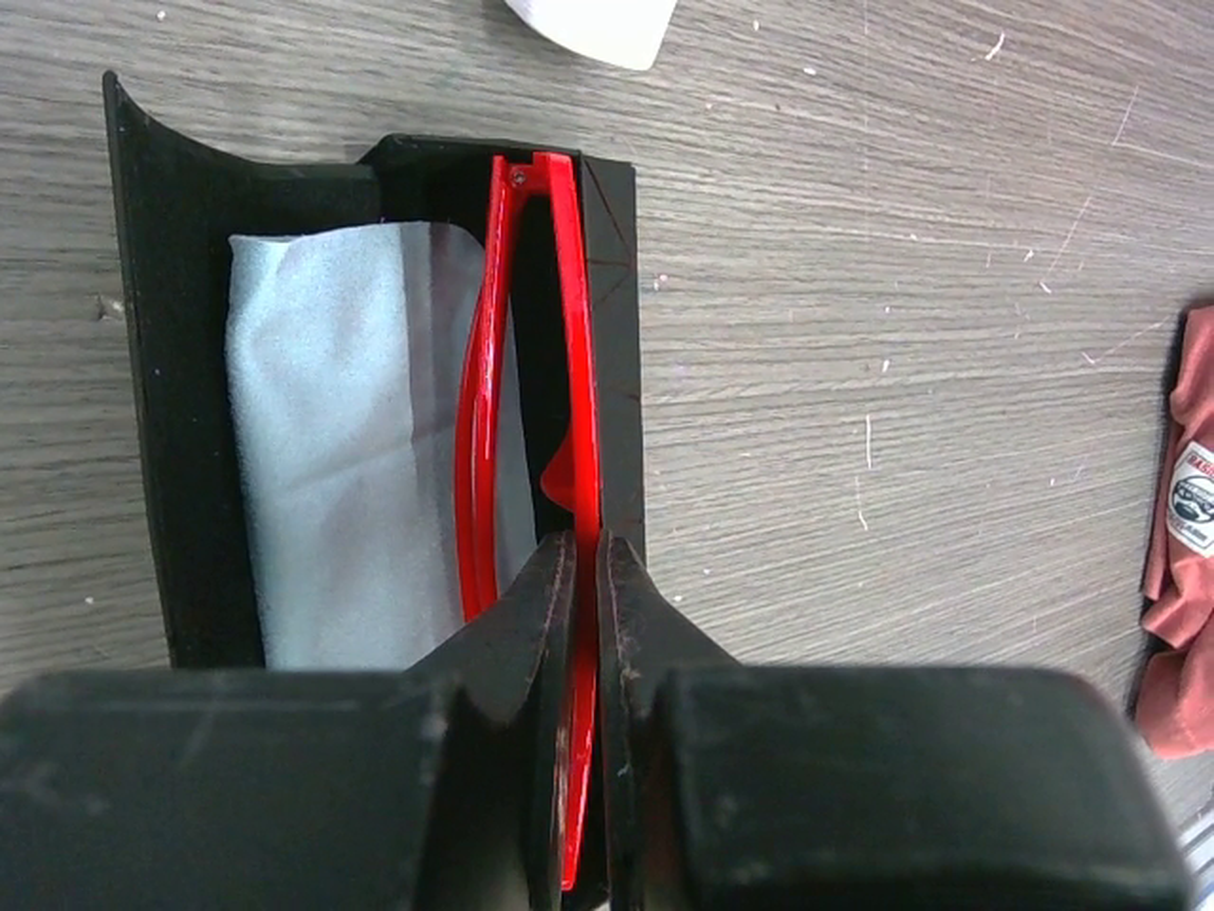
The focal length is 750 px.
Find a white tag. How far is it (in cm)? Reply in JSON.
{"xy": [1190, 498], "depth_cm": 34.8}
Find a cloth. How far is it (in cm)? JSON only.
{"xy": [1173, 710], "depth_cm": 37.7}
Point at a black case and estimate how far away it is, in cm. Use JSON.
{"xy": [296, 198], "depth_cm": 13.2}
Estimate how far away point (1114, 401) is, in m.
0.326
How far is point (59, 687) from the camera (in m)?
0.034
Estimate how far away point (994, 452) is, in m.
0.281
